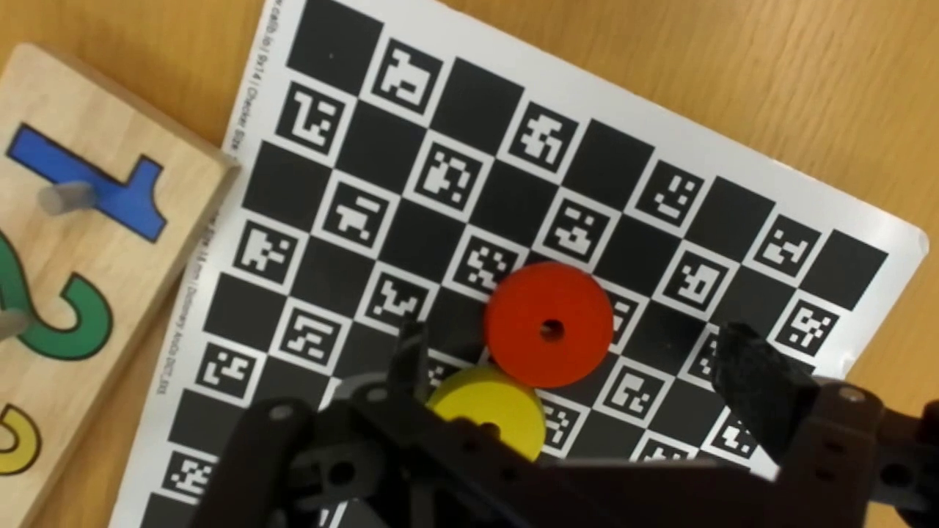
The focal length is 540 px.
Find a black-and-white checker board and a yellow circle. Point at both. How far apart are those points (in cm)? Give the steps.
Black-and-white checker board: at (843, 205), depth ≈ 15.5 cm
Yellow circle: at (513, 411), depth ≈ 15.9 cm
Offset across the image ≈ 11.2 cm
Depth offset = 15.9 - 15.5 = 0.4 cm
Straight-line distance = √(offset across the image² + depth offset²) = √(11.2² + 0.4²) = 11.2 cm
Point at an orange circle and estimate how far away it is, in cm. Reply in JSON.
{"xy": [550, 324], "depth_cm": 15.7}
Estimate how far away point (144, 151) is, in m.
0.132
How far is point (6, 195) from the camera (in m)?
0.133
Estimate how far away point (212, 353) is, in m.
0.161
